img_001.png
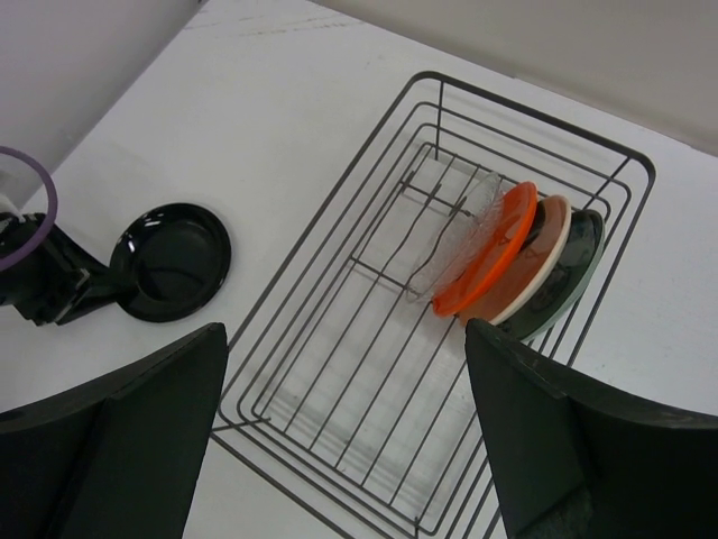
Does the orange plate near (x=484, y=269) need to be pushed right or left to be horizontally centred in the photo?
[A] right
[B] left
[B]
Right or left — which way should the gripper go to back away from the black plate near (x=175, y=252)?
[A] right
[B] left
[A]
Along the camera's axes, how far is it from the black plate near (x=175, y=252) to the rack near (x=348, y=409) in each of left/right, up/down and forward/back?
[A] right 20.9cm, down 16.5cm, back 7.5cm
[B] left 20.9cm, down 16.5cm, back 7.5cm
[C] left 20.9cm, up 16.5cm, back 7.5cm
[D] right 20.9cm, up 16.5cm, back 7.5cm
[A]
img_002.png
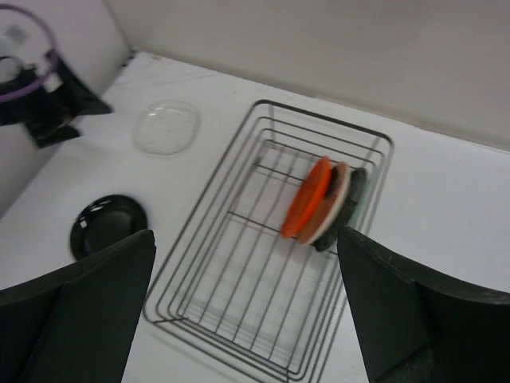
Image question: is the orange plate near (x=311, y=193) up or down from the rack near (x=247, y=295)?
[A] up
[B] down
[A]
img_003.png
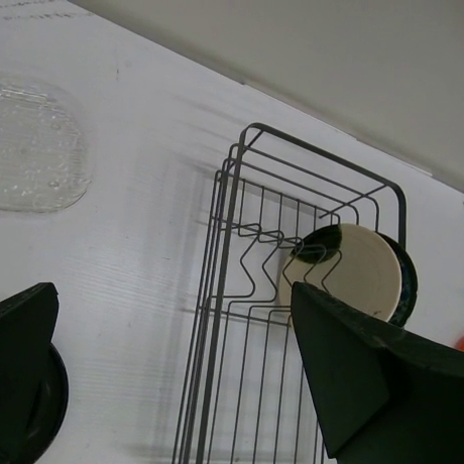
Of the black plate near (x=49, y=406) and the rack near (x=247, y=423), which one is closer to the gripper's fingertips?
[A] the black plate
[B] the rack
[A]
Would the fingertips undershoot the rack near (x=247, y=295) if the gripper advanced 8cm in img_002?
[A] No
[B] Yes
[B]
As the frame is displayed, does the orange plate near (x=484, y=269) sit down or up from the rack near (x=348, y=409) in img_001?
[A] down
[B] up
[B]
